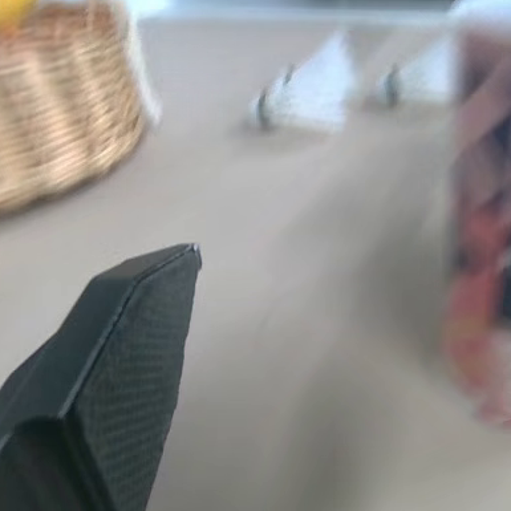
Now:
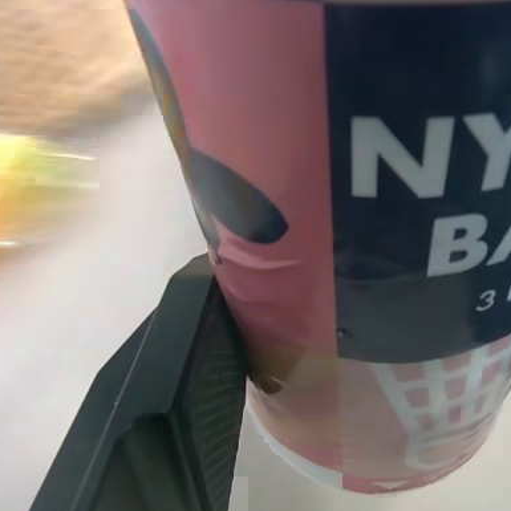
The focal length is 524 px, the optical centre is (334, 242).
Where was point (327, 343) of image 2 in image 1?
moved
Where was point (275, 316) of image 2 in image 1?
moved
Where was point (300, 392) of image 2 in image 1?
moved
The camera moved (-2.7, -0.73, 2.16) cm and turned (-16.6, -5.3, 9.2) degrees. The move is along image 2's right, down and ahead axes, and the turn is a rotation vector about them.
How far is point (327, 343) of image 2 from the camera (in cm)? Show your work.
Same point in image 1: it moved, so can't triangulate
Depth by eye ≈ 6.2 cm
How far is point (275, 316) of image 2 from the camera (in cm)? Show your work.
Same point in image 1: it moved, so can't triangulate
Depth by eye ≈ 6.3 cm
